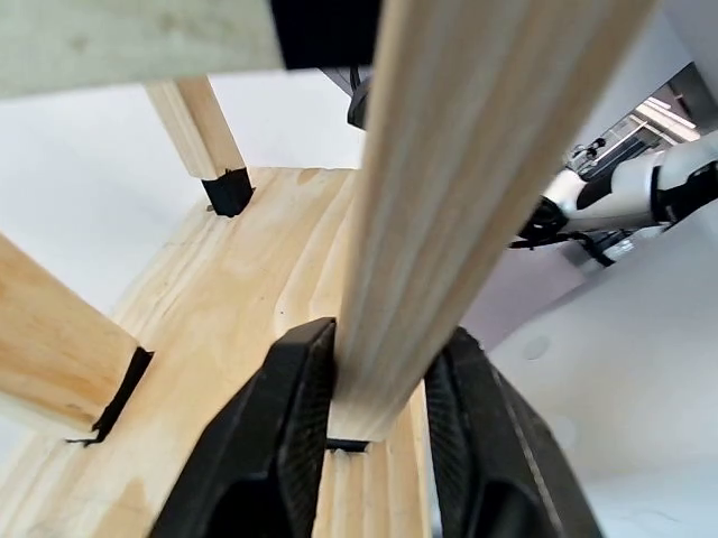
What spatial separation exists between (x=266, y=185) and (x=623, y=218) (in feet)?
1.203

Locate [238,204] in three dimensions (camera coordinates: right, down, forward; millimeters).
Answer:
(-88, -61, 226)

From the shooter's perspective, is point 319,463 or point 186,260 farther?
point 186,260

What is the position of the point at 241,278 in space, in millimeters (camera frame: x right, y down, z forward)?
(-65, -9, 171)

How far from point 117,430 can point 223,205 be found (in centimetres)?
14.6

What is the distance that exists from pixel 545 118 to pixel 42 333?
0.507ft

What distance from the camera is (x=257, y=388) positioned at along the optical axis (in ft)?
0.215

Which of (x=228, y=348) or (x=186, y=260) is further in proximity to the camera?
(x=186, y=260)

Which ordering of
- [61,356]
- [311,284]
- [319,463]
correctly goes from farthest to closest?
1. [311,284]
2. [61,356]
3. [319,463]

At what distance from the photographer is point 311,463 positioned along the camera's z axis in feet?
0.227

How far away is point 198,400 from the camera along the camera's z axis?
0.447ft

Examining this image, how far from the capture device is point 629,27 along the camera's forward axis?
32mm

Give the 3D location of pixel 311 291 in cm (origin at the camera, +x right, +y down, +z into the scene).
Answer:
(-2.8, -0.2, 16.0)

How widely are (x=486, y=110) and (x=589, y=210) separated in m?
0.425

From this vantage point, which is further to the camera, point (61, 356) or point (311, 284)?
point (311, 284)

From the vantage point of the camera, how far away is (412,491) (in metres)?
0.110

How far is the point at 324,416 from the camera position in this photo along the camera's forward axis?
0.080 m

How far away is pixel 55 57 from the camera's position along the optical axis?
44mm

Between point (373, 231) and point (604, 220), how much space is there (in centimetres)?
42.5

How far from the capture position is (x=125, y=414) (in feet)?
0.439

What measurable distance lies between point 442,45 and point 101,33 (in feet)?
0.139

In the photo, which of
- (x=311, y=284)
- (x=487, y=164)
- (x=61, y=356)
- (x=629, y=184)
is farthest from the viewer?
(x=629, y=184)

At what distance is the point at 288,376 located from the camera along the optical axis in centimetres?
6.7
